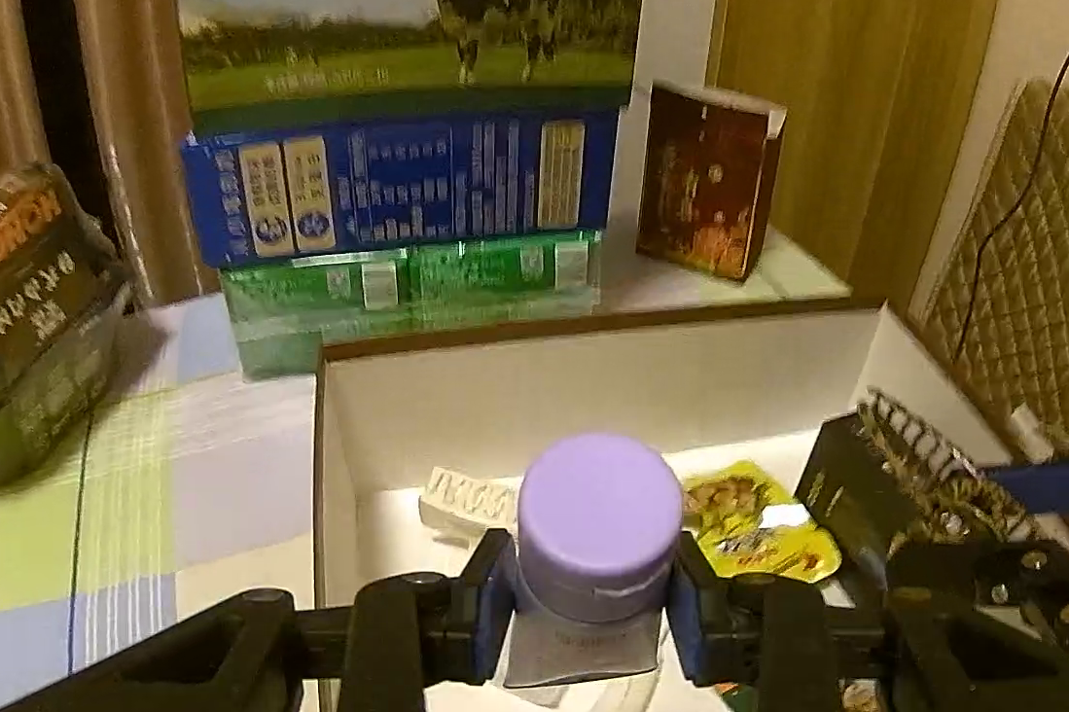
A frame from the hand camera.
[request] Should the robot plan a narrower path for the purple tube than for the brown box at pixel x=711, y=161? Return JSON.
[reply] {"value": "yes"}
[request] Which would less easily pass through a narrow gap, the purple tube or the brown box at pixel x=711, y=161? Return JSON.
[reply] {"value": "the brown box"}
